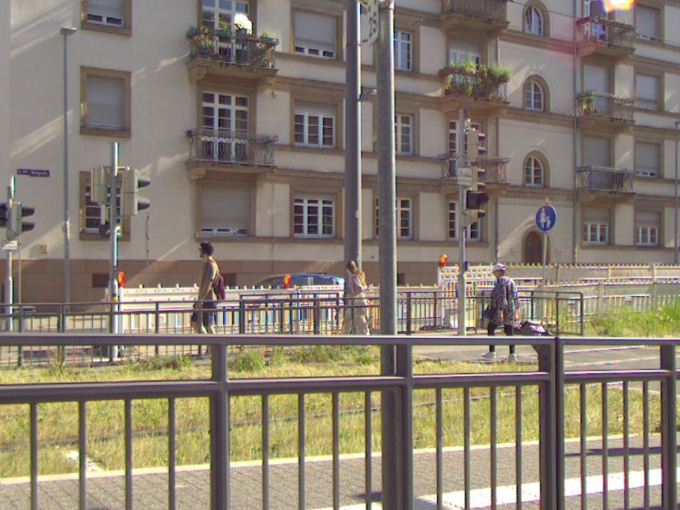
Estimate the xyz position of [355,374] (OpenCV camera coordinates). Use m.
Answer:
(0.19, 1.53, 10.84)

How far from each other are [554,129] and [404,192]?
866 cm

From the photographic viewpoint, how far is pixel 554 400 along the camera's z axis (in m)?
9.02

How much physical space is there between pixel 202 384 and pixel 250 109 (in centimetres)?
1938

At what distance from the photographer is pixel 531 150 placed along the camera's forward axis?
1411 inches

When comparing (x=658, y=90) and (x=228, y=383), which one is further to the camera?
(x=658, y=90)

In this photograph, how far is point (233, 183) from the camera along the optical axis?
91.2 feet

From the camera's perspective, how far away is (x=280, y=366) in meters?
11.3

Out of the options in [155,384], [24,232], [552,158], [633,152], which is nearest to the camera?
[155,384]

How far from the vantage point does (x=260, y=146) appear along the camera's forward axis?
28085mm

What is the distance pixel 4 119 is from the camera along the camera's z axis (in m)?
23.3

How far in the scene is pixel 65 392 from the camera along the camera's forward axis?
29.6ft

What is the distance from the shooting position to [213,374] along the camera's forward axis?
34.8ft

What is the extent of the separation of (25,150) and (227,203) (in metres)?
6.97

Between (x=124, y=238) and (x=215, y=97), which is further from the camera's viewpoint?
(x=215, y=97)

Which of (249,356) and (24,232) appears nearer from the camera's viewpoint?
(249,356)

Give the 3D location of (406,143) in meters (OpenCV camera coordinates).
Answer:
(2.56, -4.21, 32.00)

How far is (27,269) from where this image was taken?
23.6m

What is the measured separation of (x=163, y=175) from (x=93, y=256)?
3.44 metres

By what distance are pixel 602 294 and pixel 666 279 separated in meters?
3.99

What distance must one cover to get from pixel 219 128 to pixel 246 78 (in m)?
2.35

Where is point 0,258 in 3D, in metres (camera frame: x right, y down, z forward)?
(-10.16, 0.10, 23.46)

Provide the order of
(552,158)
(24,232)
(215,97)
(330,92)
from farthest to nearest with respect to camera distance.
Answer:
(552,158) > (330,92) > (215,97) > (24,232)
